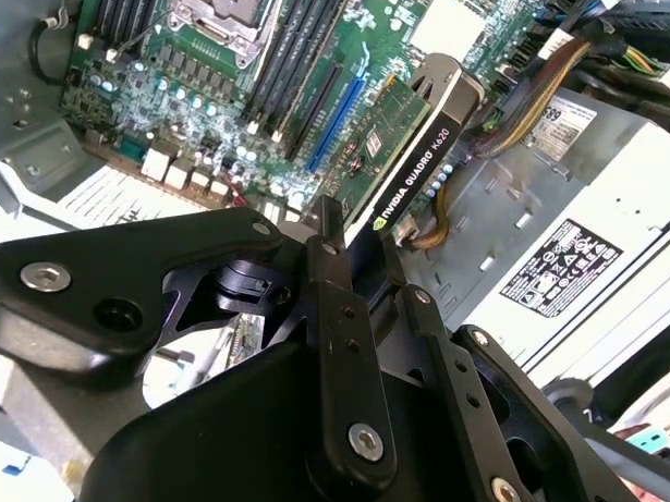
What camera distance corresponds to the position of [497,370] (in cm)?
11.0

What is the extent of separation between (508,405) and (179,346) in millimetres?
471

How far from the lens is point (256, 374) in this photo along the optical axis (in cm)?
7.4

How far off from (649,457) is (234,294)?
0.619 m

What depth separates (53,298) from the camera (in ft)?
0.209

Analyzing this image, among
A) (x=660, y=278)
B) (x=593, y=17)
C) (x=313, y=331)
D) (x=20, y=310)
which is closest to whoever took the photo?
(x=20, y=310)

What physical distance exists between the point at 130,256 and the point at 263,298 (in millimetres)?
42

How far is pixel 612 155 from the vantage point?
0.246 meters

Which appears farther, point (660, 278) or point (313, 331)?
point (660, 278)

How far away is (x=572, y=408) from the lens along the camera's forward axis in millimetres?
563

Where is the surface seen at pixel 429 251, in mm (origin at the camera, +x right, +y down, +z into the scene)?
(84, 0, 383)

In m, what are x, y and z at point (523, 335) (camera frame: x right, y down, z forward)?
(0.134, 0.061, 0.307)

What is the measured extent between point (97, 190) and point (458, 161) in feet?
0.949

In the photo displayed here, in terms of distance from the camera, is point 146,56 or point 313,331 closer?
point 313,331

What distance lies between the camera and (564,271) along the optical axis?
0.280 meters

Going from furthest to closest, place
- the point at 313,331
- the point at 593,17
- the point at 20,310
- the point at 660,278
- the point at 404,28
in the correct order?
1. the point at 660,278
2. the point at 404,28
3. the point at 593,17
4. the point at 313,331
5. the point at 20,310

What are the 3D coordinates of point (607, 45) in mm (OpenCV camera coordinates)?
(180, -136, 282)

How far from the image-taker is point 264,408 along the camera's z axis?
0.225 feet

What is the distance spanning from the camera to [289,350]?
83 millimetres

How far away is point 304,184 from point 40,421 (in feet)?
1.132

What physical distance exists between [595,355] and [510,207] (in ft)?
1.193

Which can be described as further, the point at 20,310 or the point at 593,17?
the point at 593,17

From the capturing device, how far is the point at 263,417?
67 mm
